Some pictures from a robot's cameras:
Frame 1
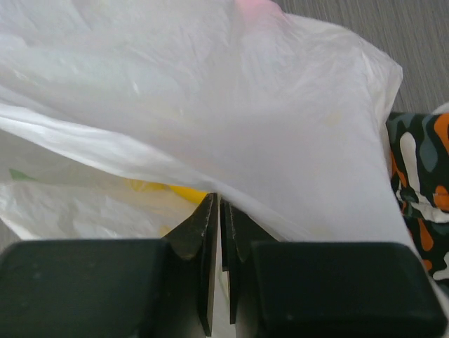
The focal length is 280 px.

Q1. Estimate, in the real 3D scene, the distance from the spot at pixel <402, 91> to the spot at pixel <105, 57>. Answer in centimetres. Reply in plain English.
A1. About 36.9 centimeters.

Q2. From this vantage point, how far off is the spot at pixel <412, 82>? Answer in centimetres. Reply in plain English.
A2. I'd estimate 35.0 centimeters.

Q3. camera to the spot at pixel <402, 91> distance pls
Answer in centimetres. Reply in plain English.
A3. It's roughly 34.7 centimeters from the lens.

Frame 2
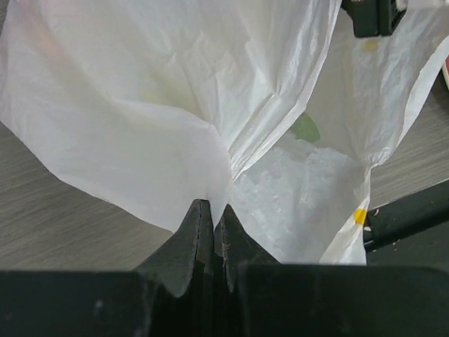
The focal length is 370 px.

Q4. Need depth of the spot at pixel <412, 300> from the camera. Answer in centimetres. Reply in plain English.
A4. Its depth is about 3.3 centimeters.

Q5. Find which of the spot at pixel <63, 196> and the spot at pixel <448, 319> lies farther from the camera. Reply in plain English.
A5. The spot at pixel <63, 196> is more distant.

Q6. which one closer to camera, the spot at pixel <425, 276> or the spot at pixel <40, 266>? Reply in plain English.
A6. It's the spot at pixel <425, 276>.

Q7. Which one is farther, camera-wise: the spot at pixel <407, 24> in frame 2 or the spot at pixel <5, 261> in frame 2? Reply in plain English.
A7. The spot at pixel <5, 261> in frame 2 is farther.

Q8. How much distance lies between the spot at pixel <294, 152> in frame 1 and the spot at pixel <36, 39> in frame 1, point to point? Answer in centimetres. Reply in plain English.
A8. Around 32.7 centimeters, point to point.

